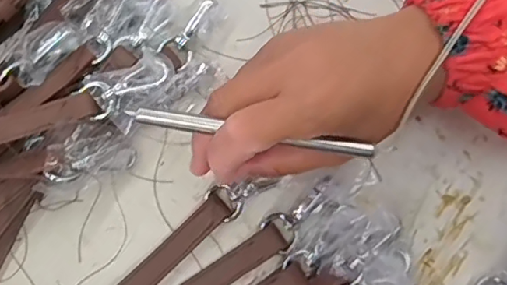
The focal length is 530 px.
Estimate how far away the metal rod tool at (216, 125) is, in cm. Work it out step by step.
Edge pixels: (128, 114), (376, 151)
Actual span across the view: about 12.8 cm
Apparent span = sqrt((376 - 128)^2 + (151 - 114)^2) = 251 px
Distance from the camera = focal length * actual span / apparent span = 530 * 12.8 / 251 = 27.0 cm
